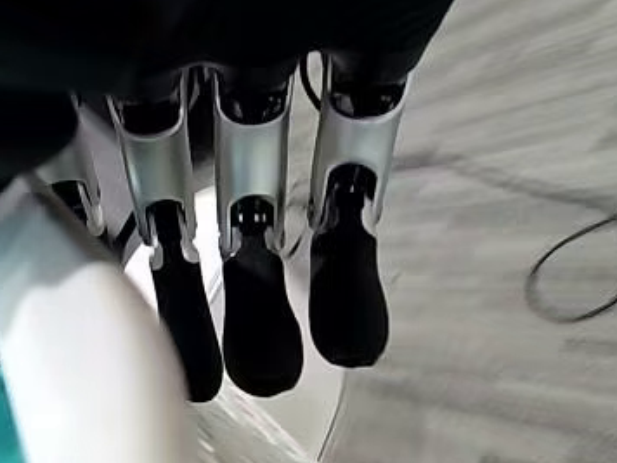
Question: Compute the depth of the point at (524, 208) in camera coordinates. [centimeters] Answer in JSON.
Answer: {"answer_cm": 96.1}

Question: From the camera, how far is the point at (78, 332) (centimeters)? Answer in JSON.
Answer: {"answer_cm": 6.9}

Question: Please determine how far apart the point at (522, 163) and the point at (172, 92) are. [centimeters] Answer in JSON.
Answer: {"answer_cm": 98.4}

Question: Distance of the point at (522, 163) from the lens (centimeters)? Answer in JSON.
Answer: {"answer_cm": 102.3}

